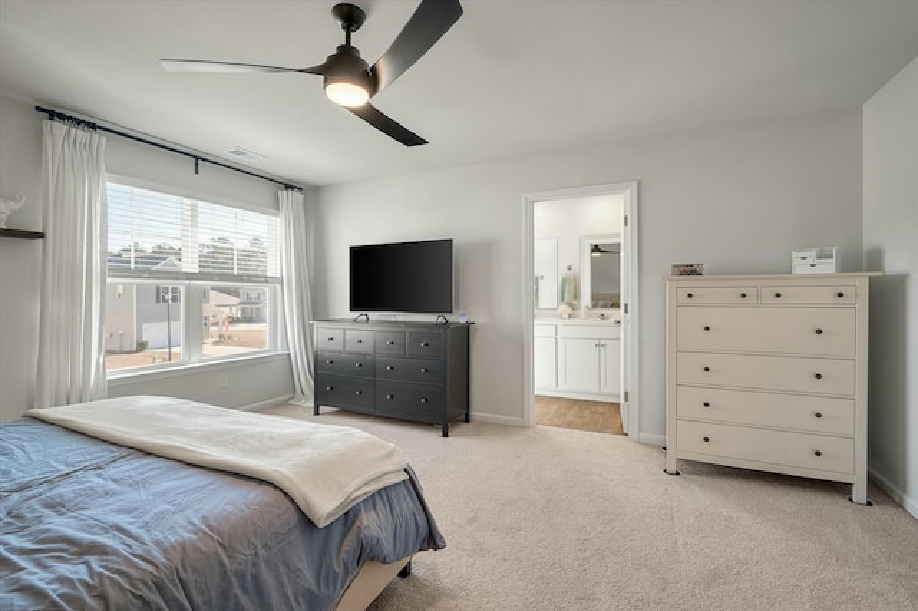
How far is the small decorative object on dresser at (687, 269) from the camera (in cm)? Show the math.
Endpoints: (671, 269), (703, 269)
Actual size ~ 22.5 cm
Apparent size = 703 - 671 = 32 px
Focal length ~ 420 px
Depth = focal length * actual size / apparent size = 420 * 22.5 / 32 = 295.3 cm
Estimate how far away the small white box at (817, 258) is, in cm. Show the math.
Endpoints: (791, 261), (837, 259)
Actual size ~ 28.3 cm
Apparent size = sqrt((837 - 791)**2 + (261 - 259)**2) = 46 px
Depth = focal length * actual size / apparent size = 420 * 28.3 / 46 = 258.4 cm
